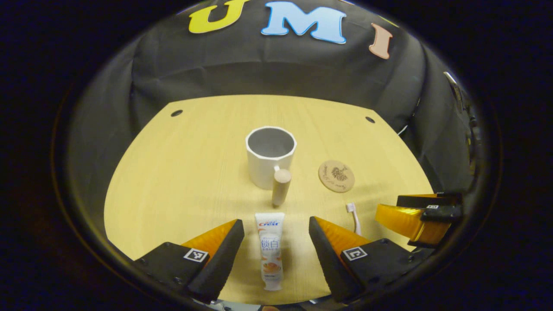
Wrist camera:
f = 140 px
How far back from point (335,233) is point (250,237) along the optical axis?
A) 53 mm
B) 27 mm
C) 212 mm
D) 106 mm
D)
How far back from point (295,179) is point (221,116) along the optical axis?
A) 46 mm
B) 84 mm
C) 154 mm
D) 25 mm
C)
